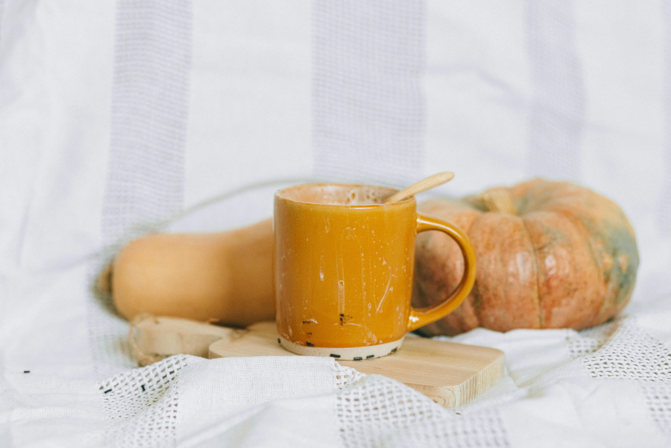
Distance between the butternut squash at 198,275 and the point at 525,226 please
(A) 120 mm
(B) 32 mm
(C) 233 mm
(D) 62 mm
(C)

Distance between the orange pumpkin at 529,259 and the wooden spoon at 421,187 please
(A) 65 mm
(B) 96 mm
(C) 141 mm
(B)

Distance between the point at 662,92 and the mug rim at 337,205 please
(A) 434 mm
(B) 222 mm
(A)

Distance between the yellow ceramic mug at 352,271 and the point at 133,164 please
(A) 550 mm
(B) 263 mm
(B)

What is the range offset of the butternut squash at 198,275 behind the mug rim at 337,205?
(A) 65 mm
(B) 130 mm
(B)

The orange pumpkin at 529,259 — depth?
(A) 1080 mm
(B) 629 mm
(B)

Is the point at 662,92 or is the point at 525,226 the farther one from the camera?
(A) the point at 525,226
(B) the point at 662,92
(B)

